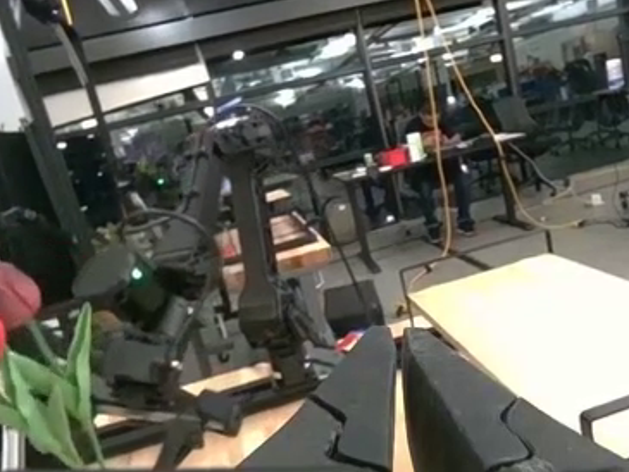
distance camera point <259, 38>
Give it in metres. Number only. 4.64
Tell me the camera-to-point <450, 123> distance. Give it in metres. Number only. 4.71
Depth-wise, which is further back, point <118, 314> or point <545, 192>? point <545, 192>
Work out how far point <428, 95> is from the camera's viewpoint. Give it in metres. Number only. 4.68
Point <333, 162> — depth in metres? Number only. 4.69
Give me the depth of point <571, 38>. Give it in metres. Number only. 4.65
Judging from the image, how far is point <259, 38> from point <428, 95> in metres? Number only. 1.45
